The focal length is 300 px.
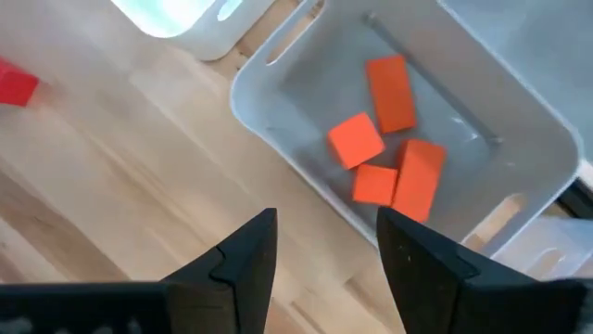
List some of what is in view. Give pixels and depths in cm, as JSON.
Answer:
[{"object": "blocks", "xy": [389, 93], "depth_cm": 24.7}, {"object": "trays", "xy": [277, 121], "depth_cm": 26.4}]

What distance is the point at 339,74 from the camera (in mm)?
262

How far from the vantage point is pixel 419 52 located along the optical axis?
0.239 m

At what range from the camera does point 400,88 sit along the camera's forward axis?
24.6 cm

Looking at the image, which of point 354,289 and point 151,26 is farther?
point 354,289

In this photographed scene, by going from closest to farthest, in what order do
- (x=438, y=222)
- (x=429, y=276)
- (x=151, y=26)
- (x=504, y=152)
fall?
(x=429, y=276) < (x=151, y=26) < (x=504, y=152) < (x=438, y=222)

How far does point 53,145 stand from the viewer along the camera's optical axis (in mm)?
276

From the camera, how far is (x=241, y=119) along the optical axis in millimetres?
190

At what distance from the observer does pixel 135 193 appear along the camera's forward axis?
10.87 inches

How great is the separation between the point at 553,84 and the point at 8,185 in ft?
1.637

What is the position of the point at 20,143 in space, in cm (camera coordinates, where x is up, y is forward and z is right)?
(2.3, 27.7, -26.2)

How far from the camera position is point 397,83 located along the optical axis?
0.246 m

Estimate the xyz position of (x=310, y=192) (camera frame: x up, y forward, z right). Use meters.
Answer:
(-0.022, 0.273, 0.009)

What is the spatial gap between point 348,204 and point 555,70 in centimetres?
21.0

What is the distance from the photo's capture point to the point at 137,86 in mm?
272

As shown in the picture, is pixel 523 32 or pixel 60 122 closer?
pixel 523 32

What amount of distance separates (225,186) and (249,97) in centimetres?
9.6

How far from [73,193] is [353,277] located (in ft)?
0.891
